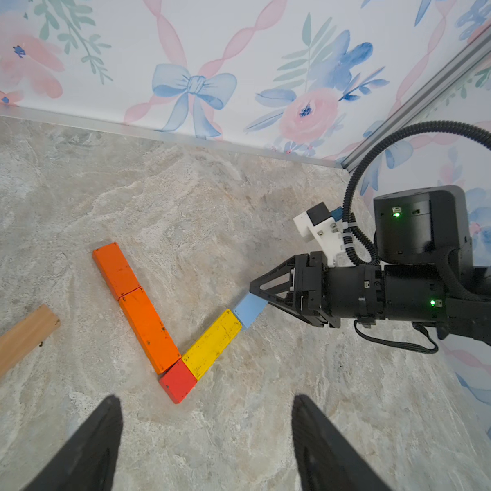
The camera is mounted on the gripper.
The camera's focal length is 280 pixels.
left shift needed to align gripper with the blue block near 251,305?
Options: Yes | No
No
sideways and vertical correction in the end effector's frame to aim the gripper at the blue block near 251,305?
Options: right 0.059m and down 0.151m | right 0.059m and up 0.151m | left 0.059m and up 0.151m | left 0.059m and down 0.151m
right 0.059m and down 0.151m
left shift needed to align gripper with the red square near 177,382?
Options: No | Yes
Yes
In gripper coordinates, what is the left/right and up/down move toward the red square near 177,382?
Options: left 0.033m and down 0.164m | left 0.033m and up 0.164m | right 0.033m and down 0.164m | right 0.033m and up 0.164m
left 0.033m and down 0.164m
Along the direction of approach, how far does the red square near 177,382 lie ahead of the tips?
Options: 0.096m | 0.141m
0.141m
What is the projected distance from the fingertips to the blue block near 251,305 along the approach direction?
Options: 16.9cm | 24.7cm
24.7cm
